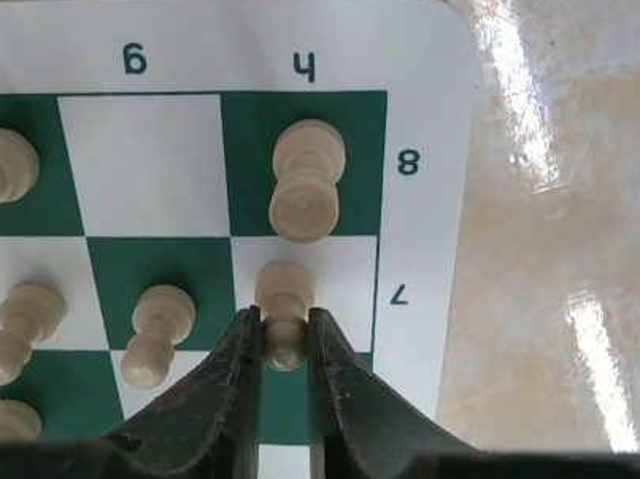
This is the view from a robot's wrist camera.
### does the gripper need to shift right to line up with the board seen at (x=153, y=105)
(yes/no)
No.

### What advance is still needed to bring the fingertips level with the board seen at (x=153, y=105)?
I'd say 33 mm.

